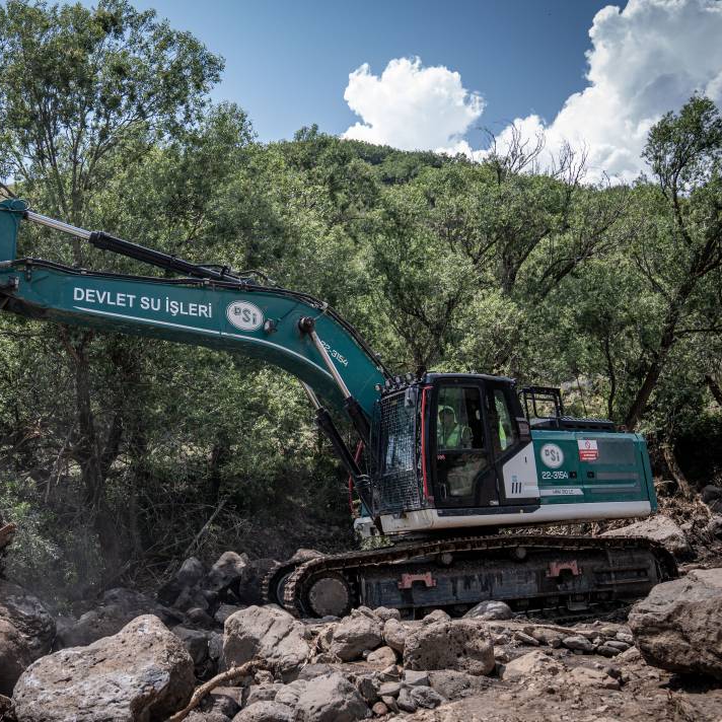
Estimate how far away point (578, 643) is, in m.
6.637
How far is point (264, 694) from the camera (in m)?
5.602
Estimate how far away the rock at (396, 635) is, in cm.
644.9
